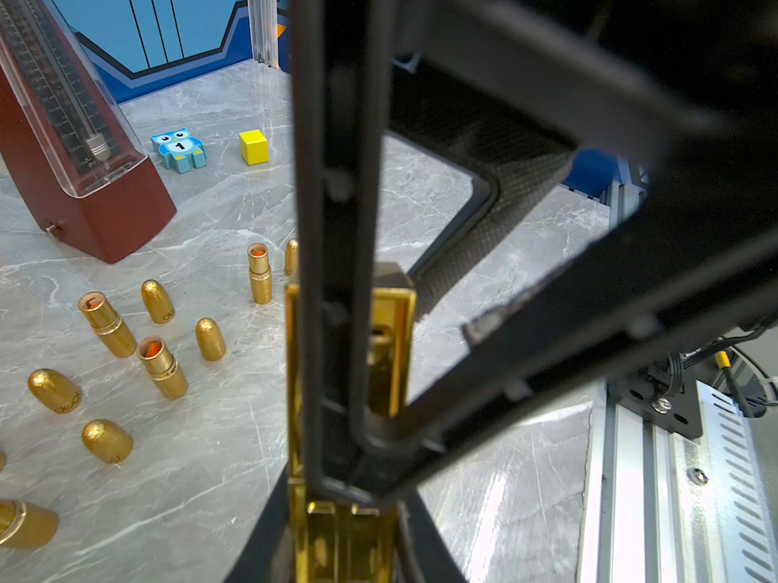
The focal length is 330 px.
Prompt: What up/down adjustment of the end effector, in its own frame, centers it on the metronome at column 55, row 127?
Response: Up by 75 mm.

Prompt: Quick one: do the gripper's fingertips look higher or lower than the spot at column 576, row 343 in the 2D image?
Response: Lower.

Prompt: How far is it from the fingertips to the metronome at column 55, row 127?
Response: 318 mm.

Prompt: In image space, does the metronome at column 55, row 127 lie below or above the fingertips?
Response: Above.

